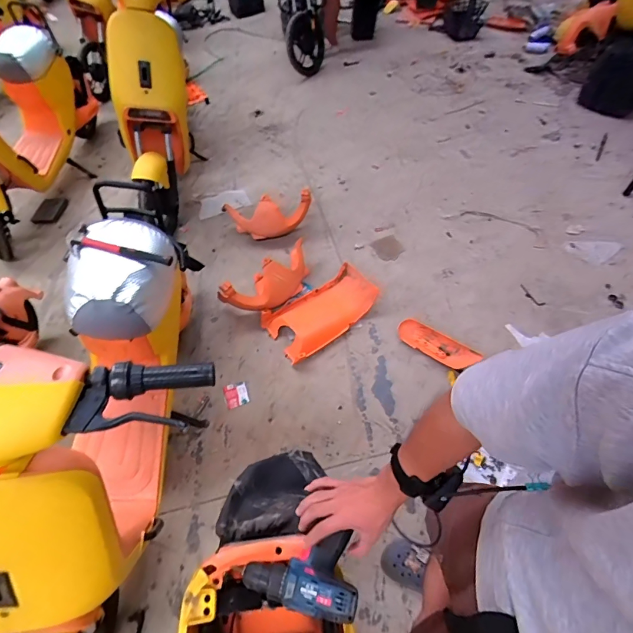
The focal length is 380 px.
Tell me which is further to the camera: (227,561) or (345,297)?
(345,297)

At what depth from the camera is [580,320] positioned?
1.649 metres

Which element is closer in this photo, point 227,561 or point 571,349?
point 571,349

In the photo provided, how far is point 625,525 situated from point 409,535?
1034 millimetres

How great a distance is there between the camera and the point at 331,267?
192.8 cm

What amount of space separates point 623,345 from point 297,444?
1248 millimetres

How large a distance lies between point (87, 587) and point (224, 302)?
1117 mm

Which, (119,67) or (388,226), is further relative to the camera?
(388,226)

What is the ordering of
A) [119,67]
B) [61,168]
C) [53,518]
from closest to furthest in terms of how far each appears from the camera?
[53,518]
[119,67]
[61,168]

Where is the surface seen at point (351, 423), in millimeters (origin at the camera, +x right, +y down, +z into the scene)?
(129, 394, 1389)

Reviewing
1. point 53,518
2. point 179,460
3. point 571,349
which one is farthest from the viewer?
point 179,460

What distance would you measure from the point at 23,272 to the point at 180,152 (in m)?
1.019

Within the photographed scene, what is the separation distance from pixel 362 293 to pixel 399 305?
0.196 meters

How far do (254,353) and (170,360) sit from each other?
0.338m

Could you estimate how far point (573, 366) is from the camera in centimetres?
25.1

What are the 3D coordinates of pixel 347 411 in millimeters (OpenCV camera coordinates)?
(116, 357, 1414)

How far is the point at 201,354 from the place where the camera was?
163.5 cm

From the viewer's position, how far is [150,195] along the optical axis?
176.8 centimetres

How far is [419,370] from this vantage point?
149.4cm

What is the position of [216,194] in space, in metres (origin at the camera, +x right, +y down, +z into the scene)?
(-0.560, -0.683, 2.116)

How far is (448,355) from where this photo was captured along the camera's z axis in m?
1.507

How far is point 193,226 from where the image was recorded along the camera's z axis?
214.1 centimetres

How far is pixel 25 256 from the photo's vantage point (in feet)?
6.571
